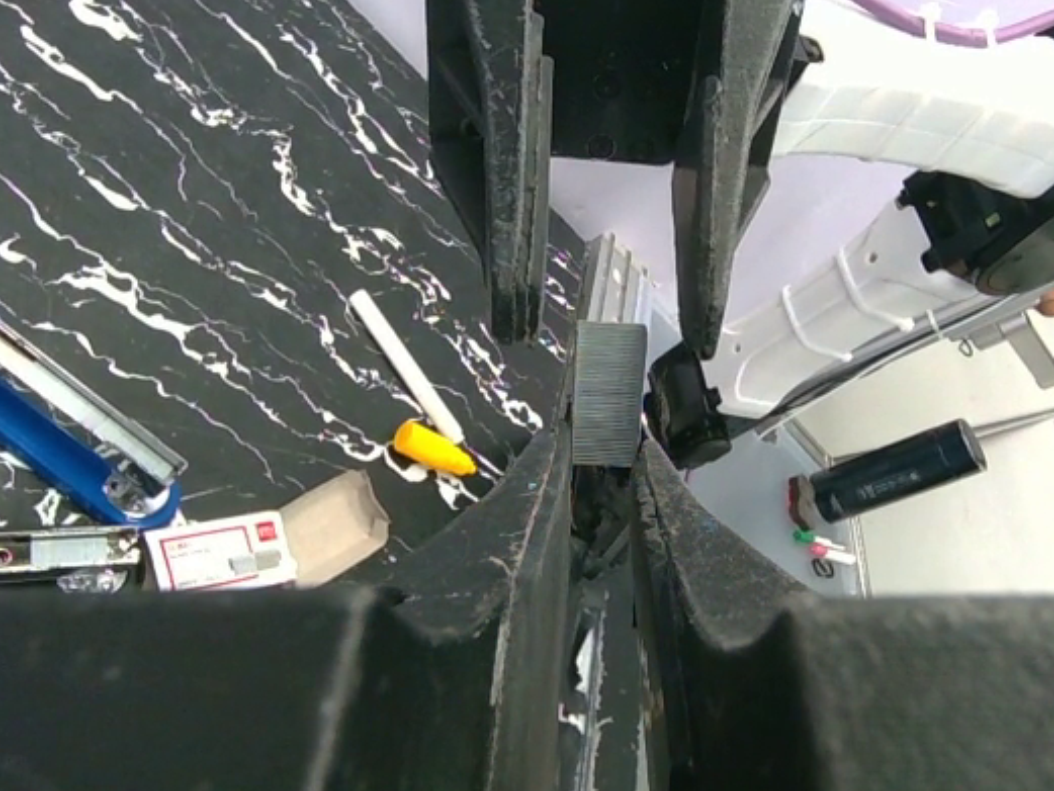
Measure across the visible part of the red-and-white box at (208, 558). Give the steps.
True size: about 6.4 cm
Opposite edges: (152, 568), (286, 546)
Apparent size = sqrt((286 - 152)^2 + (568 - 546)^2) = 136 px
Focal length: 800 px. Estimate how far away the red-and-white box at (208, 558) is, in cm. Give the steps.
Depth = focal length * true size / apparent size = 800 * 6.4 / 136 = 37.6 cm
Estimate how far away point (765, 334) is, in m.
0.557
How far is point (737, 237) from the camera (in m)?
0.140
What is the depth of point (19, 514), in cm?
32.9
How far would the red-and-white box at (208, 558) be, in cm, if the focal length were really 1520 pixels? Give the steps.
Depth = focal length * true size / apparent size = 1520 * 6.4 / 136 = 71.5 cm
